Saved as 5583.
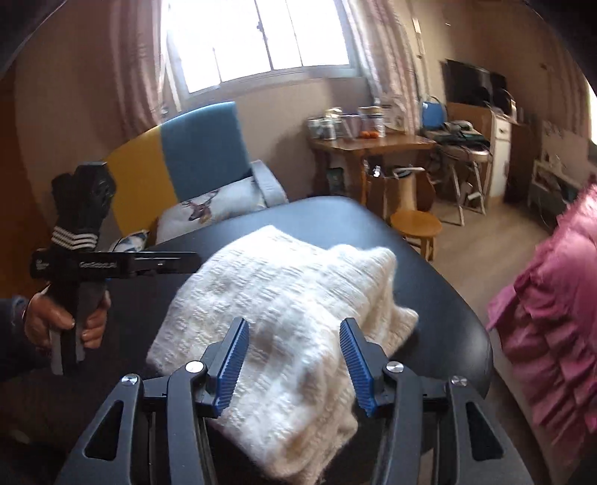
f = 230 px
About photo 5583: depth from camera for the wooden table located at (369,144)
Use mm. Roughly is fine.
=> 899 millimetres.
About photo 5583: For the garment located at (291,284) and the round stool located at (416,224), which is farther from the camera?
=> The round stool.
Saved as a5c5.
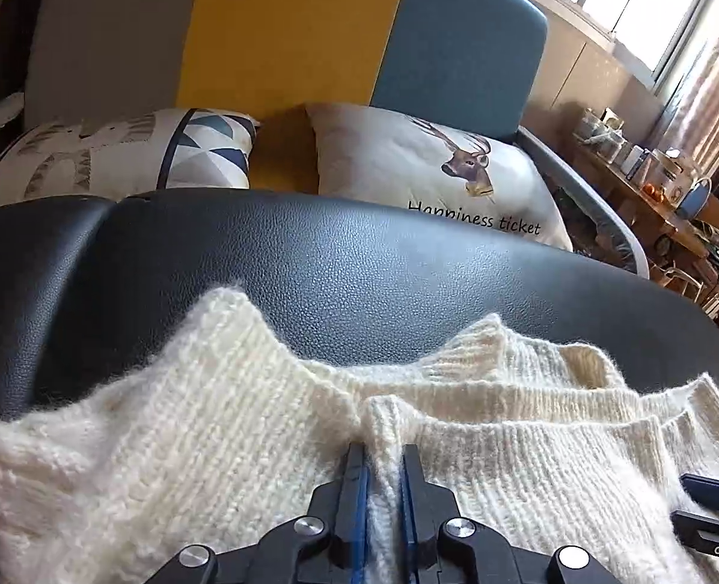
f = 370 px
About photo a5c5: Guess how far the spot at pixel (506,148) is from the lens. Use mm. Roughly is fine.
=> 707 millimetres.
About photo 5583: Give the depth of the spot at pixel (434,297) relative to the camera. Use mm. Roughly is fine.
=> 278 millimetres.
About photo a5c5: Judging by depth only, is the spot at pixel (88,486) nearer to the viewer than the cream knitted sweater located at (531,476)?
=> Yes.
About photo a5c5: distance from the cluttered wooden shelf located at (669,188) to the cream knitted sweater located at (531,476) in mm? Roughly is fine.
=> 1394 millimetres.
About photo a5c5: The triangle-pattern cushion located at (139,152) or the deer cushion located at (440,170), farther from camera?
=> The deer cushion.
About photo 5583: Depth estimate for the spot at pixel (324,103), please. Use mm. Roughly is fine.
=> 1154 millimetres.
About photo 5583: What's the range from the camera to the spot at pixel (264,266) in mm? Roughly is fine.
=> 274 millimetres.
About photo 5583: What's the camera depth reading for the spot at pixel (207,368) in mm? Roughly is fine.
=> 78 millimetres.
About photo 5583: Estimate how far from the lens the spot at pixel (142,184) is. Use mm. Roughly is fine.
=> 934 millimetres.
